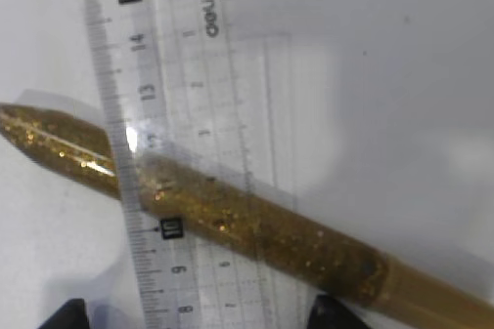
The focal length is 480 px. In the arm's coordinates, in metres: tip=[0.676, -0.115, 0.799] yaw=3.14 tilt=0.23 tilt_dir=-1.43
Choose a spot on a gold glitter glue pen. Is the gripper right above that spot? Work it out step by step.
Gold glitter glue pen: at (218, 222)
Spot straight below the gripper: (195, 310)
Error right in the image ≈ 0.006 m
Error up in the image ≈ 0.025 m
Image right, in the arm's axes = (cos(yaw), sin(yaw)) = (cos(3.14), sin(3.14)) = (-1.000, 0.002)
Image up, in the arm's axes = (-sin(yaw), cos(yaw)) = (-0.002, -1.000)
Move = error right * image right + error up * image up = 0.006 * (-1.000, 0.002) + 0.025 * (-0.002, -1.000) = (-0.006, -0.025) m
Target = tip + move = (0.676, -0.115) + (-0.006, -0.025) = (0.670, -0.140) m
Distance to move = sqrt((-0.006)^2 + (-0.025)^2) = 0.026 m
Lined up (within 0.02 m)? 0.026 >= 0.02, so no
